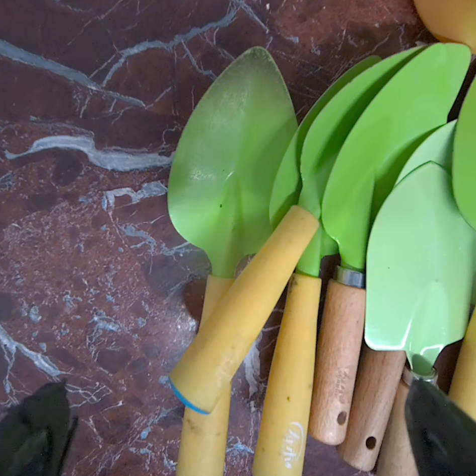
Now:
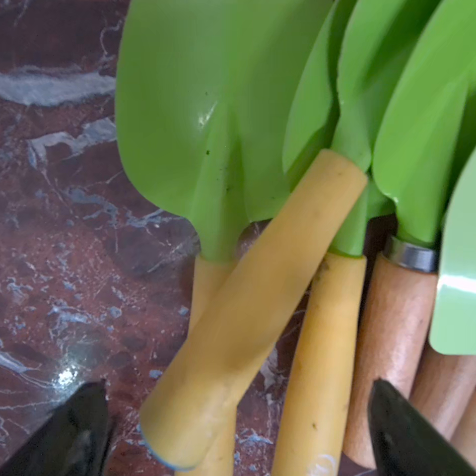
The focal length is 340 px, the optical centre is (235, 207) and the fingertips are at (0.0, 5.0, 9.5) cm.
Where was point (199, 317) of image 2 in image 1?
[210, 313]
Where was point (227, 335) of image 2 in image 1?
[233, 314]
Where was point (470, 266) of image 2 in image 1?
[384, 281]
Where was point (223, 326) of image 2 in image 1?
[231, 308]
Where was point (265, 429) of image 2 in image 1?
[247, 438]
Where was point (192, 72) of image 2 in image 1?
[217, 157]
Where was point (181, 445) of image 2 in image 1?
[200, 390]
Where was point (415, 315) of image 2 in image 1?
[354, 317]
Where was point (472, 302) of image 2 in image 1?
[388, 308]
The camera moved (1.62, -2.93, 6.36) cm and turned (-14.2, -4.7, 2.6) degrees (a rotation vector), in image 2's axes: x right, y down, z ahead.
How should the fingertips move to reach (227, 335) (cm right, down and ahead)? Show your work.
Same point in image 1: (233, 314)
Lens distortion: small
With the camera's turn undone = (233, 314) rotated by (14.2, 4.7, -2.6) degrees = (263, 226)
Shift in y = 226 − 335 = -109 px
Pixels from centre = 226 − 207 = 19 px
Depth = (focal length × move down − pixels from centre × move ahead) / shift = (340 × (-2.93) − 19 × 6.36) / (-109) = (-996.2 − 120.84) / (-109) = -1117.04 / (-109) = 10.2 cm
Right of the camera ≈ -0.2 cm
Down from the camera ≈ 3.6 cm
Offset = (right, down, depth) − fingertips = (-0.2, 3.6, 10.2) − (0.0, 5.0, 9.5) = (-0.2, -1.4, 0.7) cm
Between the fingers? maybe
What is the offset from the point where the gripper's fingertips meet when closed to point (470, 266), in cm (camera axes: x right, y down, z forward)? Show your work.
Same point in image 1: (384, 281)
Lens distortion: small
With the camera's turn undone = (384, 281) rotated by (14.2, 4.7, -2.6) degrees = (417, 189)
Shift in y = 189 − 266 = -77 px
Pixels from centre = 189 − 207 = -18 px
Depth = (focal length × move down − pixels from centre × move ahead) / shift = (340 × (-2.93) − (-18) × 6.36) / (-77) = (-996.2 − (-114.48)) / (-77) = -881.72 / (-77) = 11.5 cm
Right of the camera = (x − centre x) × depth / focal length = (470 − 235) × 11.5 / 340 = 7.9 cm
Down from the camera = (y − centre y) × depth / focal length = (266 − 207) × 11.5 / 340 = 2.0 cm
Offset = (right, down, depth) − fingertips = (7.9, 2.0, 11.5) − (0.0, 5.0, 9.5) = (7.9, -3.0, 2.0) cm
Between the fingers? no
